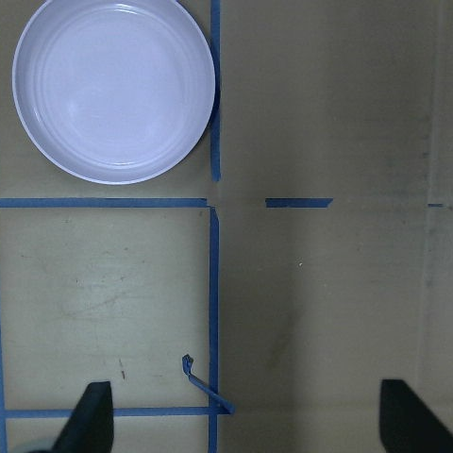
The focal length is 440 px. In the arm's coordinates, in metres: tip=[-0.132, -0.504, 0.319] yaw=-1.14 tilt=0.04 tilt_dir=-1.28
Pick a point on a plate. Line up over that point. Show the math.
Plate: pixel (114, 75)
Spot straight below the gripper: (214, 247)
Offset right in the picture ≈ -0.102 m
Offset up in the picture ≈ 0.183 m
Picture right, in the arm's axes = (cos(yaw), sin(yaw)) = (cos(-1.14), sin(-1.14)) = (0.418, -0.909)
Picture up, in the arm's axes = (-sin(yaw), cos(yaw)) = (0.909, 0.418)
Move = offset right × picture right + offset up × picture up = -0.102 × (0.418, -0.909) + 0.183 × (0.909, 0.418) = (0.124, 0.169) m
New position = tip + move = (-0.132, -0.504) + (0.124, 0.169) = (-0.008, -0.335) m
Distance to move = √(0.124² + 0.169²) = 0.210 m
Lined up already (within 0.02 m)? 0.210 ≥ 0.02, so no
